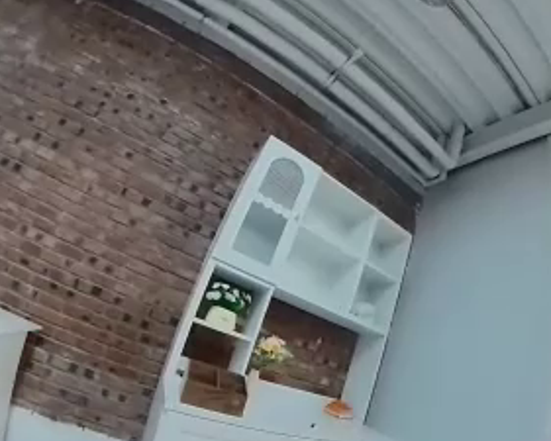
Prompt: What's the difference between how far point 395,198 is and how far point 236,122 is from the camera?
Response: 1.3ft

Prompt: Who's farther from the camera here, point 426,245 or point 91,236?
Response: point 426,245

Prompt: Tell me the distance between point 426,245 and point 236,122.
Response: 5.0ft

